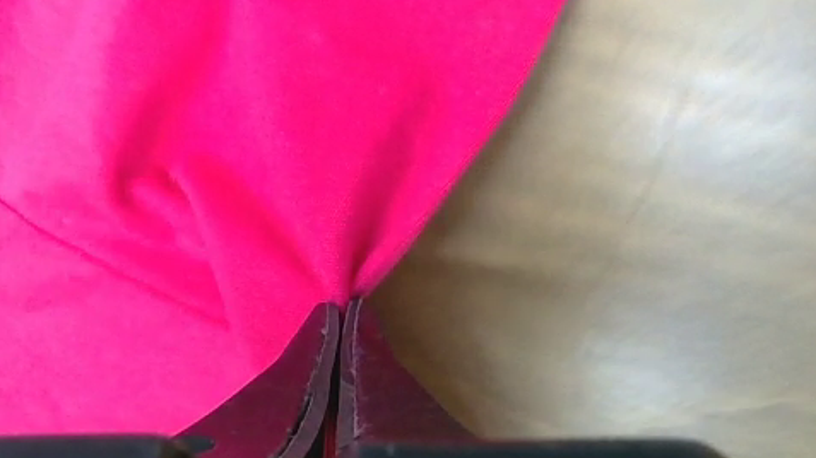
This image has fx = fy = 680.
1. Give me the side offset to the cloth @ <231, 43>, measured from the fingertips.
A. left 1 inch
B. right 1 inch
A
